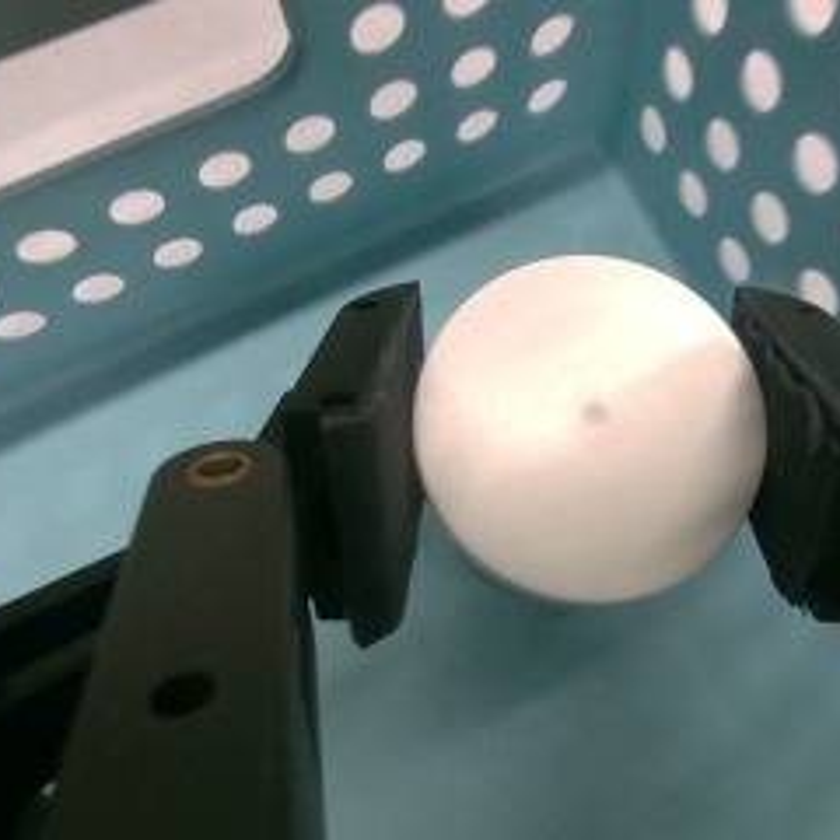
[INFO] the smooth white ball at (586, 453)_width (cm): 4.2
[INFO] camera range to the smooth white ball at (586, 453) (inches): 3.3
